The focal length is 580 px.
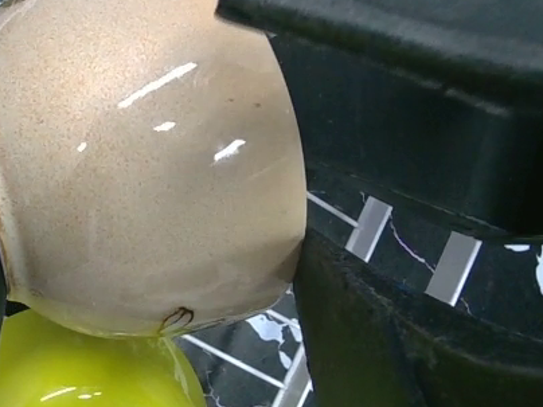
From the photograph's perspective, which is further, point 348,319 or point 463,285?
point 463,285

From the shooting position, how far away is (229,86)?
11.8 cm

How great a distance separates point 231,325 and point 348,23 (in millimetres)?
243

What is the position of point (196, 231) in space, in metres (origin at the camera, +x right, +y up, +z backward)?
(-0.016, -0.006, -0.121)

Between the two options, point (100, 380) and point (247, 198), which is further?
point (100, 380)

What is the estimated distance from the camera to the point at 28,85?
4.32 inches

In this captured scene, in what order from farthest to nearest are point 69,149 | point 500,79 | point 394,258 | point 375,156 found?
point 394,258 → point 375,156 → point 69,149 → point 500,79

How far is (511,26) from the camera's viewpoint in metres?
0.071

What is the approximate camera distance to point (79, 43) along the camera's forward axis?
0.367ft

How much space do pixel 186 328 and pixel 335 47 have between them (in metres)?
0.084

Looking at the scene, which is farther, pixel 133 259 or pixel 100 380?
pixel 100 380

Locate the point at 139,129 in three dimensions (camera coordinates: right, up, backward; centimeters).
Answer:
(-2.6, 1.5, -11.2)

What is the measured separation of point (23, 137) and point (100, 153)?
0.016m

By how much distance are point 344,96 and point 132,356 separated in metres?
0.116

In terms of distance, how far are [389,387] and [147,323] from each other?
5.6cm

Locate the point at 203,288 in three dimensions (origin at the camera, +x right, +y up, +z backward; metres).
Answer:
(-0.015, -0.018, -0.126)

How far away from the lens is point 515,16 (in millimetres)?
71

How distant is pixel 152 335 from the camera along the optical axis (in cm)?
13.3

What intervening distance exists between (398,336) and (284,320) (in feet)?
0.725

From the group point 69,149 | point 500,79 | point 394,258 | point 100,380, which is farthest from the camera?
point 394,258

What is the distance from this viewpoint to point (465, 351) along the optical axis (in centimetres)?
7.6

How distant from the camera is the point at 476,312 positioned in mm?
357

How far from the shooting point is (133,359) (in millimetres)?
195
